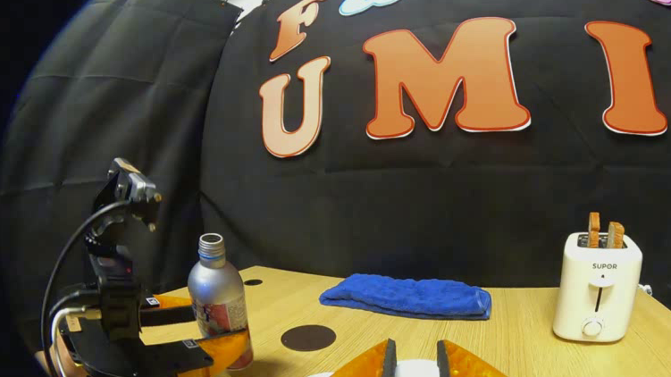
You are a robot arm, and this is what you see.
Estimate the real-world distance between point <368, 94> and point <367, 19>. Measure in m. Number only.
0.314
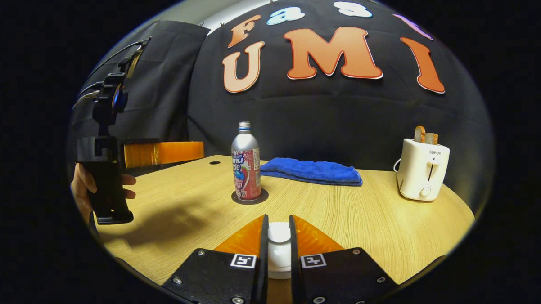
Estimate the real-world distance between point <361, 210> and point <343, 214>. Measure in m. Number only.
0.047
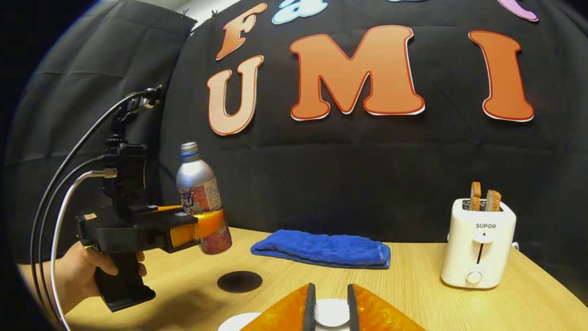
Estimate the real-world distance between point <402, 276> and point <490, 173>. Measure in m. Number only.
0.350
